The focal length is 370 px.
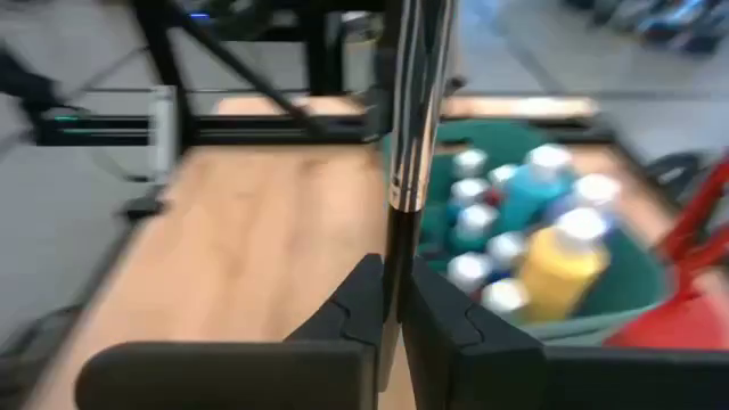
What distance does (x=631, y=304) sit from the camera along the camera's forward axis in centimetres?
29.4

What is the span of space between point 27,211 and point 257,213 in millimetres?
1870

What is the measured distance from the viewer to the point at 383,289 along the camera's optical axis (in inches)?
3.22

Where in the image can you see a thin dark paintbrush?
(401,171)

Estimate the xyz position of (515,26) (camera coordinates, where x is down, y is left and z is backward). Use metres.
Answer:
(-1.874, -1.606, -3.804)

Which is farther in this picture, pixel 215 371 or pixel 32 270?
pixel 32 270

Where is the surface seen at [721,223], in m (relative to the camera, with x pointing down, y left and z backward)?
(0.015, -0.317, -0.321)

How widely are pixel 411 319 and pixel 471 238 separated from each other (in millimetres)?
292

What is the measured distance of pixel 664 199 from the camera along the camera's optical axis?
51.9 cm

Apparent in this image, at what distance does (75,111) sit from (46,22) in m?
4.475

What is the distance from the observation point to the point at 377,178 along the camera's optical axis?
564 millimetres

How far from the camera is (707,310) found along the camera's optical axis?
362 mm

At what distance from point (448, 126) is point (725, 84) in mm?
3570

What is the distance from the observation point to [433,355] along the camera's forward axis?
7.1cm

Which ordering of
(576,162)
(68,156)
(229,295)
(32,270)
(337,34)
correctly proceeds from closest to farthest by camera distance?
(229,295) → (576,162) → (337,34) → (32,270) → (68,156)

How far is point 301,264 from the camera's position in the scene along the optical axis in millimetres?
439

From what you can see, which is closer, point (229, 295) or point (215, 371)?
point (215, 371)

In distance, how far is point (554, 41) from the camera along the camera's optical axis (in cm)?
347.8
